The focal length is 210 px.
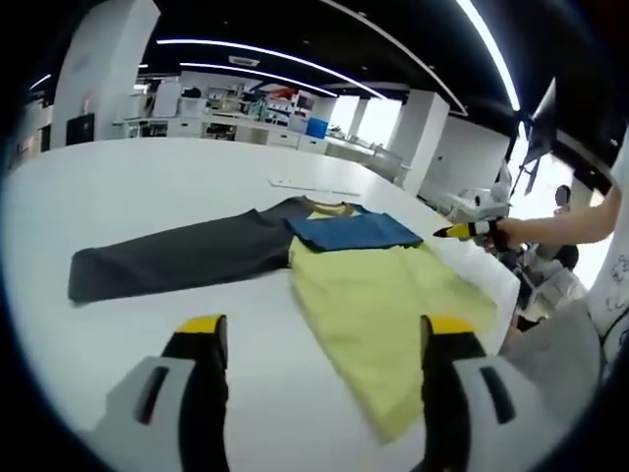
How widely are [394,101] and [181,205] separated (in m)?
6.332

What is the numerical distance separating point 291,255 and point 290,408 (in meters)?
0.201

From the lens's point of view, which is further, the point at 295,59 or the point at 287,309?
the point at 295,59

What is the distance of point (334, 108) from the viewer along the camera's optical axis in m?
6.302

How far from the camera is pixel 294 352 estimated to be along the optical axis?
0.167 metres

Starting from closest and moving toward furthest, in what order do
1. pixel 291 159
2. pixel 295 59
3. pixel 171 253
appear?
pixel 171 253 → pixel 291 159 → pixel 295 59

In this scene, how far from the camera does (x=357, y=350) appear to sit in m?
0.183

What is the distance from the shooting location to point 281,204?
401 millimetres

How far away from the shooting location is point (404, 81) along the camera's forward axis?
11.631ft

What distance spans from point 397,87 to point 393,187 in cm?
477.8

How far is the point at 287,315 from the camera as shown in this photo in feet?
0.670

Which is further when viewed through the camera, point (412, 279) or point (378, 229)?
point (378, 229)

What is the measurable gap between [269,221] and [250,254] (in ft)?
0.297

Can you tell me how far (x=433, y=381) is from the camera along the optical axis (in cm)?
6.2

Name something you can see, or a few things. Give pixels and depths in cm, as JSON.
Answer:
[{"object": "white counter", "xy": [148, 187], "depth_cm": 32.7}]

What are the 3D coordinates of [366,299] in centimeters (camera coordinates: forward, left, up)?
(25.4, -5.6, -8.7)

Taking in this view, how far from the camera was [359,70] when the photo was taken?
385.7 centimetres

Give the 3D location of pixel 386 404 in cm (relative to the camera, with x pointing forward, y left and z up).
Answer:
(13.2, -5.8, -15.6)
